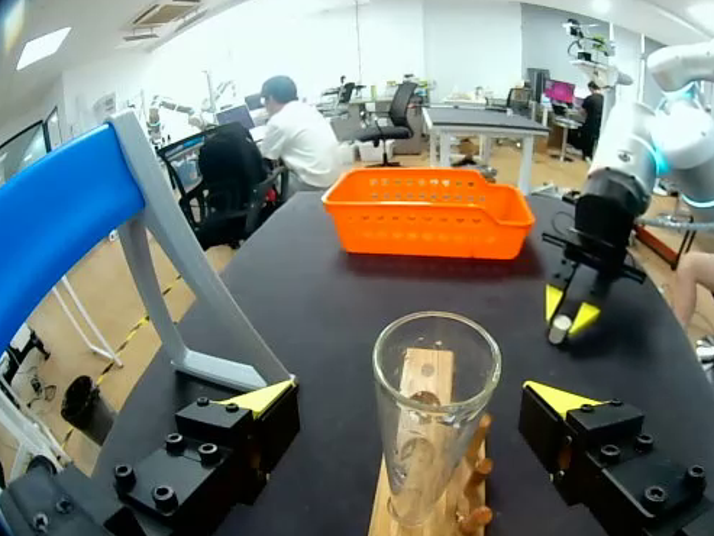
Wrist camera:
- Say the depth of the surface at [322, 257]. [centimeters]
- From the lens, the surface at [322, 257] is about 47.0 cm away.
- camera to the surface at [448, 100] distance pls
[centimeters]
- Looking through the camera, the surface at [448, 100] is about 305.4 cm away.
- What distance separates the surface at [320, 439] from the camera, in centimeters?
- The surface at [320, 439] sits 23.5 cm from the camera.
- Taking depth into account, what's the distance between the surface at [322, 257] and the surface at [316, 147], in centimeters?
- The actual distance between the surface at [322, 257] and the surface at [316, 147] is close to 131.3 cm.
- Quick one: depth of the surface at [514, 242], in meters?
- From the viewpoint of this photo, the surface at [514, 242] is 0.377 m away.
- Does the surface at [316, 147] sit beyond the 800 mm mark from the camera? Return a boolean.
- true
